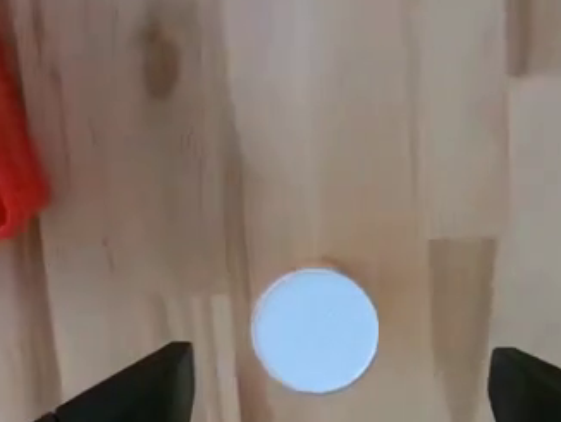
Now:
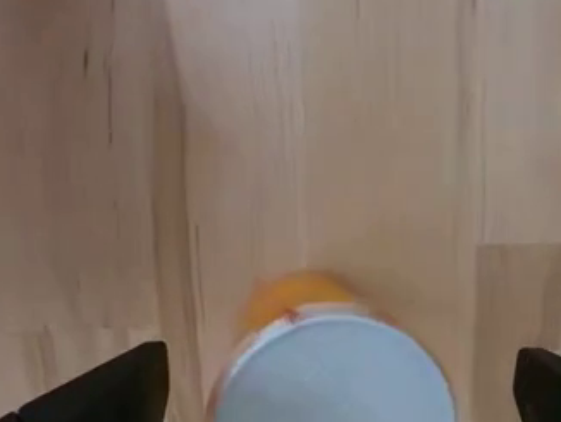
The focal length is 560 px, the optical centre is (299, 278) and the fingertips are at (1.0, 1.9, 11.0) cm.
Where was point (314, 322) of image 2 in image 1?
[301, 274]
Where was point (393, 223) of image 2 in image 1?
[373, 225]
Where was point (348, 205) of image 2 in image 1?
[344, 215]
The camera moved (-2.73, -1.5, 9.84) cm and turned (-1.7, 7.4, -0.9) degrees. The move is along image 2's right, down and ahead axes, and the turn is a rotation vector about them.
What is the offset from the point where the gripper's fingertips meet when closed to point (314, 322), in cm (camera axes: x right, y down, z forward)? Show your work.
In image 1: (301, 274)
Lens distortion: small
Without the rotation = (301, 274) rotated by (1.7, -7.4, 0.9) degrees = (228, 257)
Parallax in x = 228 − 314 = -86 px
Pixels from centre = 228 − 299 = -71 px
Depth = (focal length × move right − pixels from centre × move ahead) ÷ parallax = (560 × (-2.73) − (-71) × 9.84) ÷ (-86) = (-1528.8 − (-698.64)) ÷ (-86) = -830.16 ÷ (-86) = 9.7 cm
Right of the camera = (x − centre x) × depth ÷ focal length = (314 − 299) × 9.7 ÷ 560 = 0.3 cm
Down from the camera = (y − centre y) × depth ÷ focal length = (322 − 278) × 9.7 ÷ 560 = 0.8 cm
Offset = (right, down, depth) − fingertips = (0.3, 0.8, 9.7) − (1.0, 1.9, 11.0) = (-0.7, -1.1, -1.3) cm
If I closed now, would that point be between the fingertips? maybe
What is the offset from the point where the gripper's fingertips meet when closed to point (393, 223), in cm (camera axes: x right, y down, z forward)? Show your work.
In image 1: (373, 225)
Lens distortion: small
Without the rotation = (373, 225) rotated by (1.7, -7.4, 0.9) degrees = (301, 209)
Parallax in x = 301 − 393 = -92 px
Pixels from centre = 301 − 299 = 2 px
Depth = (focal length × move right − pixels from centre × move ahead) ÷ parallax = (560 × (-2.73) − 2 × 9.84) ÷ (-92) = (-1528.8 − 19.68) ÷ (-92) = -1548.48 ÷ (-92) = 16.8 cm
Right of the camera = (x − centre x) × depth ÷ focal length = (393 − 299) × 16.8 ÷ 560 = 2.8 cm
Down from the camera = (y − centre y) × depth ÷ focal length = (223 − 278) × 16.8 ÷ 560 = -1.6 cm
Offset = (right, down, depth) − fingertips = (2.8, -1.6, 16.8) − (1.0, 1.9, 11.0) = (1.8, -3.5, 5.8) cm
If I closed now, would that point be between the fingertips? no
